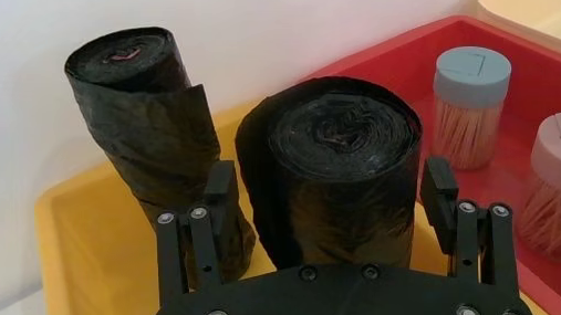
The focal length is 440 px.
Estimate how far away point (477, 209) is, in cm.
13.6
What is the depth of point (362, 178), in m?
0.11
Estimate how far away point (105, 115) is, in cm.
17.9
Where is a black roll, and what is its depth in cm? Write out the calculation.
Position in the image: (329, 148)
Edge pixels: (242, 174), (418, 170)
Size in the image = sqrt((418 - 242)^2 + (174 - 170)^2) = 176 px
Actual size: about 5.4 cm
Depth = focal length * actual size / size in the image = 440 * 5.4 / 176 = 13.5 cm
